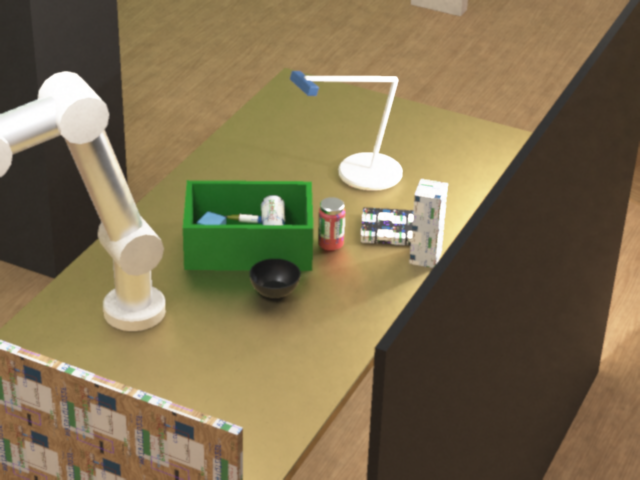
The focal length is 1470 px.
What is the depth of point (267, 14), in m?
6.169
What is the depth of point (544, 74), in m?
5.805
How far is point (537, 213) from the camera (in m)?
2.995
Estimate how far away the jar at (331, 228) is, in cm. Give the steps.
Real size ≈ 12.8 cm
Edges: (331, 197), (331, 250)
Size in the image = 250 - 197 = 53 px
Depth = focal length · real size / size in the image = 1470 · 12.8 / 53 = 355.0 cm
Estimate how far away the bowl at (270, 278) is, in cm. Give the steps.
Real size ≈ 11.2 cm
Edges: (250, 278), (299, 278)
Size in the image = 299 - 250 = 49 px
Depth = focal length · real size / size in the image = 1470 · 11.2 / 49 = 336.0 cm
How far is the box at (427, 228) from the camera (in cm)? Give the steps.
Real size ≈ 20.7 cm
Edges: (424, 265), (431, 181)
Size in the image = √((431 - 424)² + (265 - 181)²) = 84 px
Depth = focal length · real size / size in the image = 1470 · 20.7 / 84 = 362.2 cm
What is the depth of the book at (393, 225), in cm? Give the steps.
Real size ≈ 11.9 cm
Edges: (362, 224), (411, 227)
Size in the image = √((411 - 362)² + (227 - 224)²) = 49 px
Depth = focal length · real size / size in the image = 1470 · 11.9 / 49 = 357.0 cm
